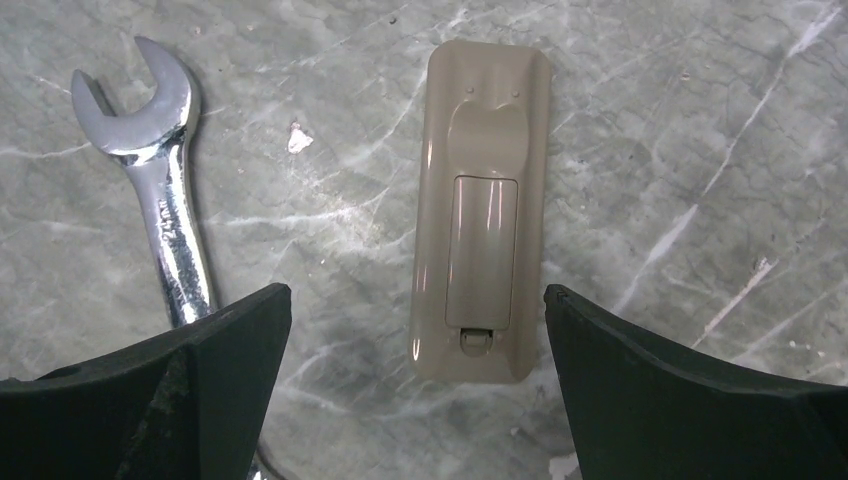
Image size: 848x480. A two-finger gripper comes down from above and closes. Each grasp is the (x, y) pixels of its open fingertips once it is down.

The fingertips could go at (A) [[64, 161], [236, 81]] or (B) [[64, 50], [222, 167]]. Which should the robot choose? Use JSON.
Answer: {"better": "A", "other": "slips"}

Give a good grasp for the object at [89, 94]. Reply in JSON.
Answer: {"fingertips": [[103, 225], [238, 178]]}

